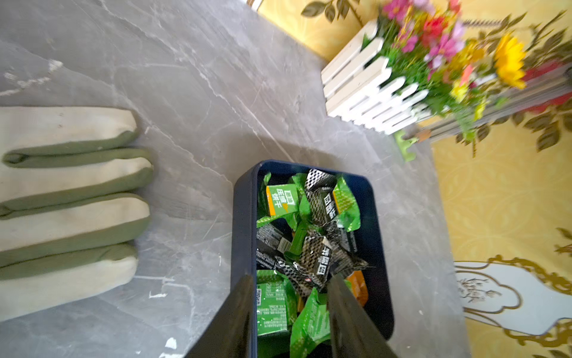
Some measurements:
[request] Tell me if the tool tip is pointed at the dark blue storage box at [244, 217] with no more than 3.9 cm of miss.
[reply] No
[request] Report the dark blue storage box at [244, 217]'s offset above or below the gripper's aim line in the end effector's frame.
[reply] Shift 0.036 m down.
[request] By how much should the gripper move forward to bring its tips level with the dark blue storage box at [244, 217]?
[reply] 0.095 m more.
